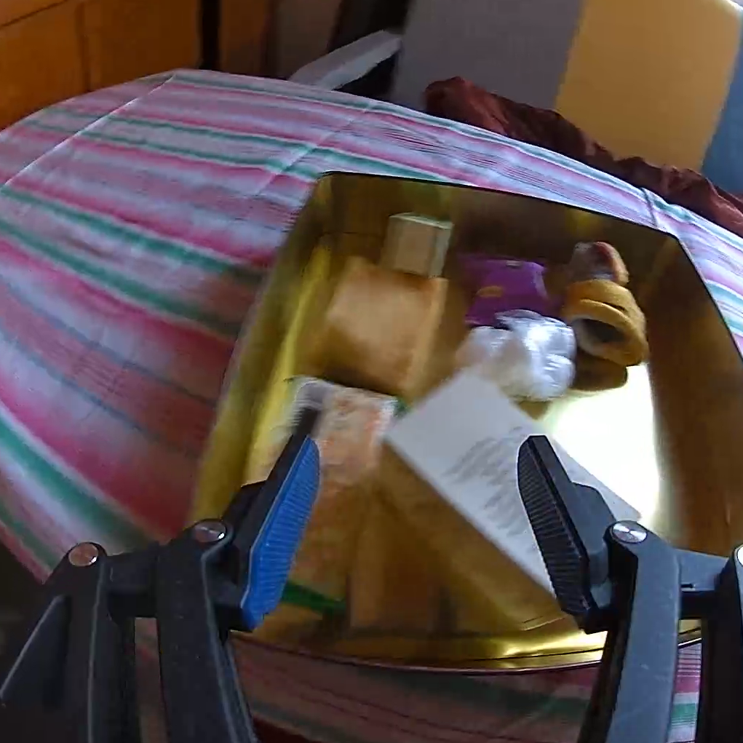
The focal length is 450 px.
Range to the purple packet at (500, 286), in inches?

Approx. 10.6 in

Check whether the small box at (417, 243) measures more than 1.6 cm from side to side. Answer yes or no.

Yes

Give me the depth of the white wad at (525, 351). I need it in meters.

Approx. 0.224 m

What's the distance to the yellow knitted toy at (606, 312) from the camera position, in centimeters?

Approx. 25.2 cm

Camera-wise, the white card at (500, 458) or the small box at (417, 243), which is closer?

The white card

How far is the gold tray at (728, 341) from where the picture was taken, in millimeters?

Approx. 235 mm

